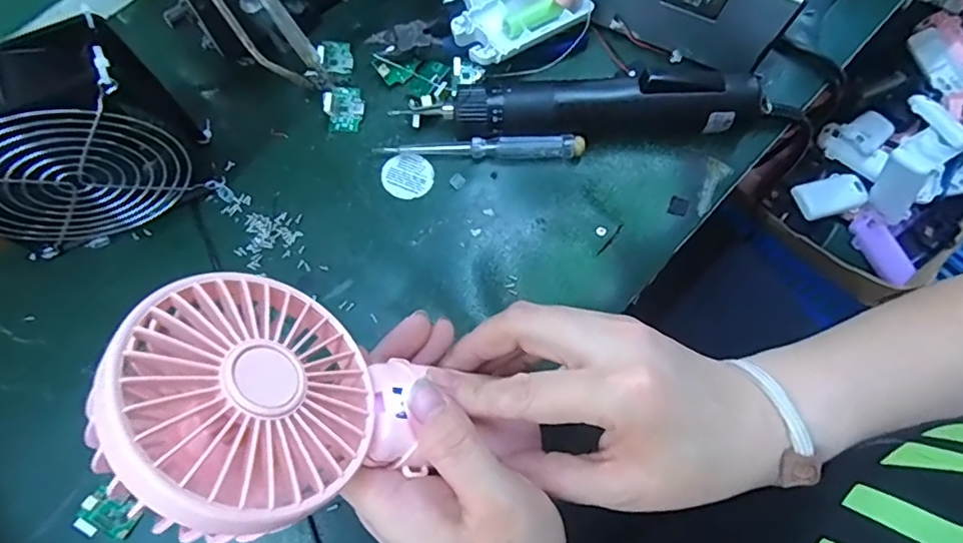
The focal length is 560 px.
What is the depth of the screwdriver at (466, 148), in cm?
37.4
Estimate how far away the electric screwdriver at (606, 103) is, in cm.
36.9
